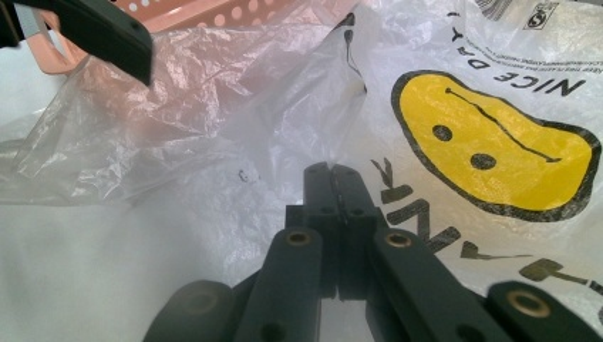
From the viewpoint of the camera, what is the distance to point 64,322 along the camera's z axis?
0.181 meters

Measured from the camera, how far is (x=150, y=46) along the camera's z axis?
0.316ft

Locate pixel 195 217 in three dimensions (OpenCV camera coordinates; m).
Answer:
(-0.072, 0.032, 0.210)

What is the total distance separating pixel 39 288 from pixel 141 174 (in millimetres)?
94

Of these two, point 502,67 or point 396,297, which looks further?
point 502,67

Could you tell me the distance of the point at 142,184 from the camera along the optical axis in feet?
0.706

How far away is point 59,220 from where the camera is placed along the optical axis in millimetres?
224

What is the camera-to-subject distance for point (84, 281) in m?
0.195

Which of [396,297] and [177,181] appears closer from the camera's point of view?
[396,297]

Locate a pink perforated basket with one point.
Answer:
(214, 12)

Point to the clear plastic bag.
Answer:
[498, 150]

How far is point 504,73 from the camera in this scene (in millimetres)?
232

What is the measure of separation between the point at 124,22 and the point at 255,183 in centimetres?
13.6

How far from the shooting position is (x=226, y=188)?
21.9cm

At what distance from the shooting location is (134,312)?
18.0cm

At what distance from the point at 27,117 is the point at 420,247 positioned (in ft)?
1.266

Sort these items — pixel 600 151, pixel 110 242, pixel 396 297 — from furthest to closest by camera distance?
1. pixel 110 242
2. pixel 600 151
3. pixel 396 297

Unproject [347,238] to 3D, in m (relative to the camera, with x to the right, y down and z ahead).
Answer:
(0.012, 0.017, 0.077)

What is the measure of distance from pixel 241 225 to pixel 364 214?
0.465 ft
